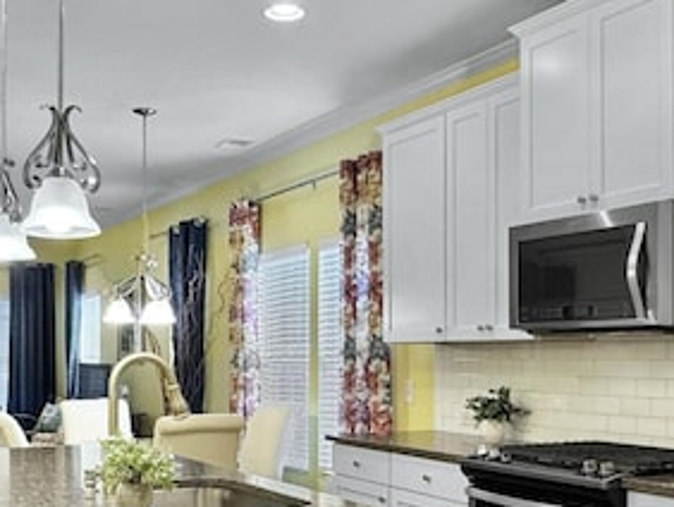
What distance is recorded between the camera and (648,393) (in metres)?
3.82

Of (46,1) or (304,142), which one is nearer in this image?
(46,1)

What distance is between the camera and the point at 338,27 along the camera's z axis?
175 inches

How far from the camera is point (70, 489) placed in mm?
2784

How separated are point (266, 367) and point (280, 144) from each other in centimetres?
151

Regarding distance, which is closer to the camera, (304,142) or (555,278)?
(555,278)

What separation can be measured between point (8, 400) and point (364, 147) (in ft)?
23.5

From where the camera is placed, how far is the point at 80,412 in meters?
6.74

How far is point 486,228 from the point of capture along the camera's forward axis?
4.37 metres

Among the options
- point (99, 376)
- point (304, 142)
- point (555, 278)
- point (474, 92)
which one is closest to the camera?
point (555, 278)

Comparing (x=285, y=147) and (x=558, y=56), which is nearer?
(x=558, y=56)

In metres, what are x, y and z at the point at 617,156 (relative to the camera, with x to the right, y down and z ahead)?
(1.01, -0.34, 3.57)

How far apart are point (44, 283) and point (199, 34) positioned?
7.56 m

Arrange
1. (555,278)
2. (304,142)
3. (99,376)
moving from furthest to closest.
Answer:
(99,376) → (304,142) → (555,278)

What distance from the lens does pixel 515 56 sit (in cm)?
468

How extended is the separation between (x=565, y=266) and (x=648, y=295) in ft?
1.42

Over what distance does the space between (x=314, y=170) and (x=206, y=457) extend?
2.00m

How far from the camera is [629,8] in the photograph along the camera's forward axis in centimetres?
357

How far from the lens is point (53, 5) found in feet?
13.7

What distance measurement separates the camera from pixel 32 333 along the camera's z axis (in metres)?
11.3

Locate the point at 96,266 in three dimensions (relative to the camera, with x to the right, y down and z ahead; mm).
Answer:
(-2604, 154, 10467)

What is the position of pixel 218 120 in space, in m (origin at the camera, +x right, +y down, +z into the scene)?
(-0.73, -0.79, 6.04)

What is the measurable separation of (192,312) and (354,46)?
3.44 metres
